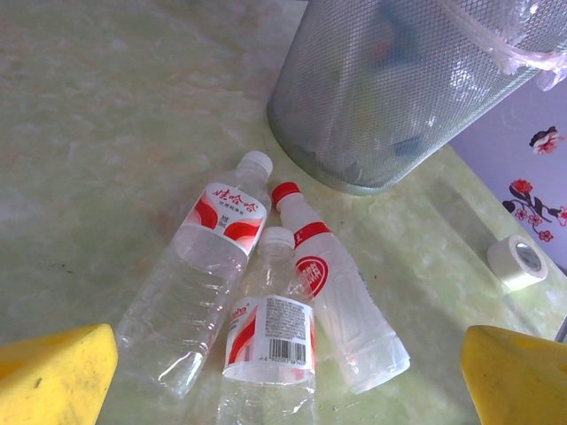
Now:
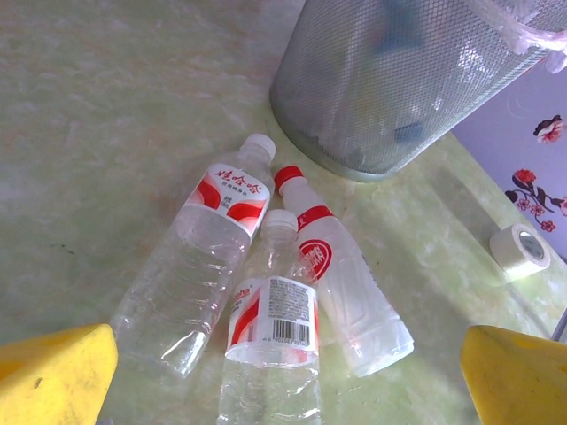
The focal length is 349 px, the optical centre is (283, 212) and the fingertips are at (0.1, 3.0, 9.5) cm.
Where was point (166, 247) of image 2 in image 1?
[164, 267]
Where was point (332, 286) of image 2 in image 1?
[329, 302]
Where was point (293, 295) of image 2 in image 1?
[289, 313]
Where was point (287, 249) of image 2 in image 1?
[284, 267]
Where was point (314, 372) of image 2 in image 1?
[311, 391]
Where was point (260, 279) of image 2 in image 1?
[257, 298]
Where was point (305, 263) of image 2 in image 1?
[301, 280]
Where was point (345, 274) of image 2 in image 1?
[341, 290]
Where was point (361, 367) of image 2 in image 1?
[357, 383]
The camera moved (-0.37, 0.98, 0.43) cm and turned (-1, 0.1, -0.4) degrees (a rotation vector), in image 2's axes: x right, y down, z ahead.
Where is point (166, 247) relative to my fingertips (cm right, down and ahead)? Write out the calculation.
In image 1: (164, 267)
Lens distortion: small
Without the rotation = (164, 267) rotated by (1, -0.1, 0.4) degrees = (163, 260)
Disparity in y = 260 - 247 = 13 px
Pixels from centre = 260 - 212 = 48 px
Depth = (focal length · move down - pixels from centre · move ahead) / disparity = (349 · 0.98 - 48 · 0.43) / 13 = (342.02 - 20.64) / 13 = 321.38 / 13 = 24.7 cm
Right of the camera = (x - centre x) · depth / focal length = (166 - 283) · 24.7 / 349 = -8.3 cm
Down from the camera = (y - centre y) · depth / focal length = (247 - 212) · 24.7 / 349 = 2.5 cm
From the fingertips = (right, down, depth) - fingertips = (-8.3, 2.5, 24.7) - (0.1, 3.0, 9.5) = (-8.4, -0.5, 15.2) cm
Between the fingers? no
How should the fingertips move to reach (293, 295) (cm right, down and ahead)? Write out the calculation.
In image 1: (289, 313)
Lens distortion: small, but the parallax is too slight for a reliable depth
Depth ≈ 24.6 cm
Right of the camera = (x - centre x) · depth / focal length = (293 - 283) · 24.6 / 349 = 0.7 cm
Down from the camera = (y - centre y) · depth / focal length = (295 - 212) · 24.6 / 349 = 5.9 cm
From the fingertips = (right, down, depth) - fingertips = (0.7, 5.9, 24.6) - (0.1, 3.0, 9.5) = (0.6, 2.9, 15.1) cm
Between the fingers? no
